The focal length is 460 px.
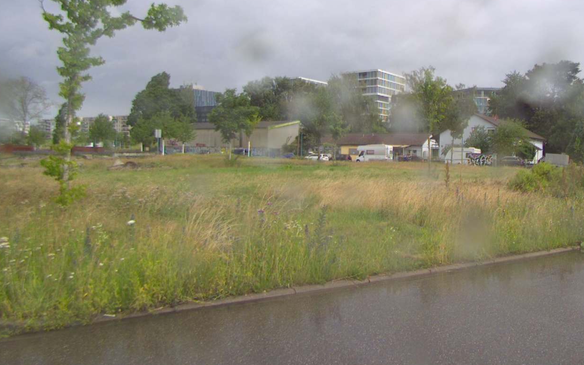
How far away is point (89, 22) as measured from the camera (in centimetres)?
817

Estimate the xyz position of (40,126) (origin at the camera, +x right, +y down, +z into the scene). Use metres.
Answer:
(-40.02, -8.79, 81.41)

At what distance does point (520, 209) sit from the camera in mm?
9308

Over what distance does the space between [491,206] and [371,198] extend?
2.61 meters

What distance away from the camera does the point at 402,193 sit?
1013 cm

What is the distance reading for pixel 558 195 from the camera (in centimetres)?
1148

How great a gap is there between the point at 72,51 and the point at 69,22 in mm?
473

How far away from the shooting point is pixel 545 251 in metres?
7.59

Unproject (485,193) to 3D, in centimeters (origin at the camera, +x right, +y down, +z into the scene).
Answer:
(494, 28, 1135)

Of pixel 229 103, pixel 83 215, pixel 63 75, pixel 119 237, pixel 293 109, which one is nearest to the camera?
pixel 119 237

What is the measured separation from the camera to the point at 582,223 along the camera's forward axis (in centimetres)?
824

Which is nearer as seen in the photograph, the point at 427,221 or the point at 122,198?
the point at 427,221

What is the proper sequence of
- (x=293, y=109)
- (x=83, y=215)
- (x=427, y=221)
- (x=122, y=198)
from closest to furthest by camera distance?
(x=83, y=215) → (x=427, y=221) → (x=122, y=198) → (x=293, y=109)

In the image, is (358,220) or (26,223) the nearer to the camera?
(26,223)

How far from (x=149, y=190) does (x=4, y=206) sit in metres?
2.58

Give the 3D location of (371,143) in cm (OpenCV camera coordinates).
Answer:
(1230, -573, 7034)

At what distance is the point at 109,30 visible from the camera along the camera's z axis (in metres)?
8.10

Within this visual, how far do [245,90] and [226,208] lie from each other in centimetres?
2814

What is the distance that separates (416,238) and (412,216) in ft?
6.53

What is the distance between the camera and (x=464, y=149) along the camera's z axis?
6010 centimetres

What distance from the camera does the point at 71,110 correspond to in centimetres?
807

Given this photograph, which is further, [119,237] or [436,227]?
[436,227]

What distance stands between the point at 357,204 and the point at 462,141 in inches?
2361
